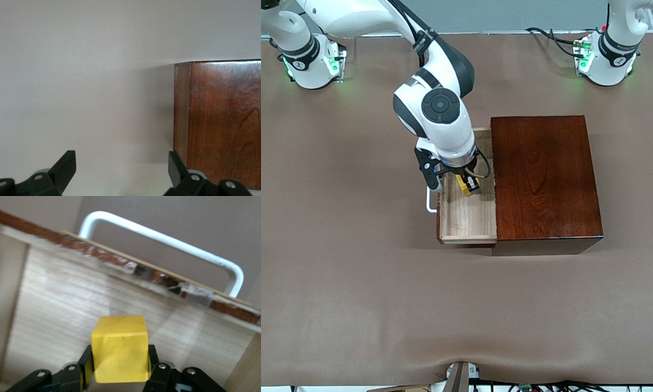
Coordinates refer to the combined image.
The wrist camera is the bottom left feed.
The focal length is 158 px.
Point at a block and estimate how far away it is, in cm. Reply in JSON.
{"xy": [119, 347], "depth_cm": 13.7}
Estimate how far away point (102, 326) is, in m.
0.154
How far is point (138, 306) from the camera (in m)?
0.194
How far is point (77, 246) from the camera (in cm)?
11.6
